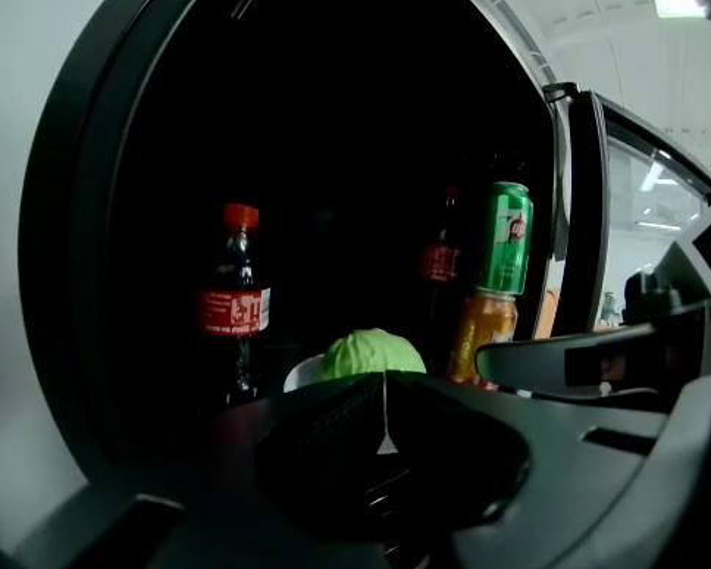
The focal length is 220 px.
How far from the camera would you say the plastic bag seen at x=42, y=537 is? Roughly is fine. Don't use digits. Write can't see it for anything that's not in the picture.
can't see it
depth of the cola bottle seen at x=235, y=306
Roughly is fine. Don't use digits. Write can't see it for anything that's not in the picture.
fifteen centimetres
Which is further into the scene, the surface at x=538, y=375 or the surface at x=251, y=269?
the surface at x=251, y=269
